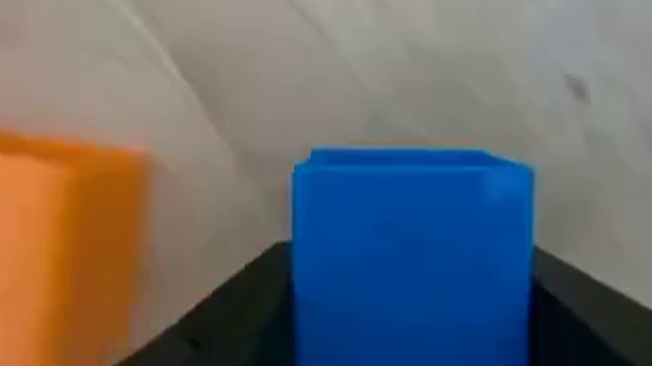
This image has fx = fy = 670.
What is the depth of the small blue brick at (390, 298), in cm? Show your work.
Real size ≈ 3.0 cm
Edge pixels: (295, 298), (529, 298)
Size in pixels = 529 - 295 = 234 px
Distance from the camera = focal length · real size / size in pixels = 670 · 3.0 / 234 = 8.6 cm
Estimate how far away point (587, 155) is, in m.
0.12
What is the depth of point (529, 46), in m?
0.12
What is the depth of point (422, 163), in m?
0.09
